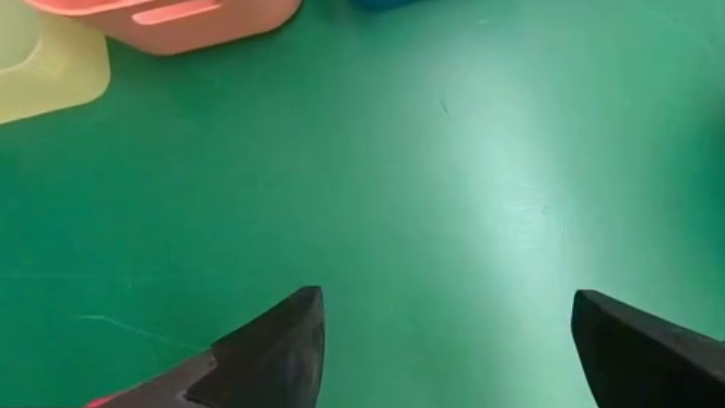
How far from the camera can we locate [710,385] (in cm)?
6.0

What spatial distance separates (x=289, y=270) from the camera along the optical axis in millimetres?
301

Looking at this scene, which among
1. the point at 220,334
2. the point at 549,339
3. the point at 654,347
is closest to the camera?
the point at 654,347

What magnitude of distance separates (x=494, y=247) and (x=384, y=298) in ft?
0.242

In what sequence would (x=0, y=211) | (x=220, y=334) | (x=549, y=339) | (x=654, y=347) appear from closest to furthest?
(x=654, y=347) → (x=549, y=339) → (x=220, y=334) → (x=0, y=211)

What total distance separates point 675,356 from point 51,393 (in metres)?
0.355

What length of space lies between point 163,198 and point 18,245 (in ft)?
0.325

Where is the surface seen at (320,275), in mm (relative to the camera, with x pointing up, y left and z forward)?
(-44, 25, 298)

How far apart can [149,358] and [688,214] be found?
0.342m

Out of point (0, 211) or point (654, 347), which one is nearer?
point (654, 347)

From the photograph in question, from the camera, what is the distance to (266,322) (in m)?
0.086

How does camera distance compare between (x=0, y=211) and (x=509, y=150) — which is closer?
(x=509, y=150)

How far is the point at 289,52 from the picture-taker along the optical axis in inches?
12.52

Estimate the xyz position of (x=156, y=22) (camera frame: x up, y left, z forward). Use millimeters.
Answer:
(98, 111, 275)

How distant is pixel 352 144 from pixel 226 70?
0.096 meters

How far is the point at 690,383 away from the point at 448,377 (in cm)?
23.0

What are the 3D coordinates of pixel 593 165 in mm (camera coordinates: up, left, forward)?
(24, -142, 284)

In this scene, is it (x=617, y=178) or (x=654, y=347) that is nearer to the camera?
(x=654, y=347)

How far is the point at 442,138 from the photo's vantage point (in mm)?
299

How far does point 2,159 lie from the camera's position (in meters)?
0.334

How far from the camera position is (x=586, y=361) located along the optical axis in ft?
0.310

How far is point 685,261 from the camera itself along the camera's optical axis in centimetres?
27.0

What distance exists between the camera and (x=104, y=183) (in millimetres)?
323
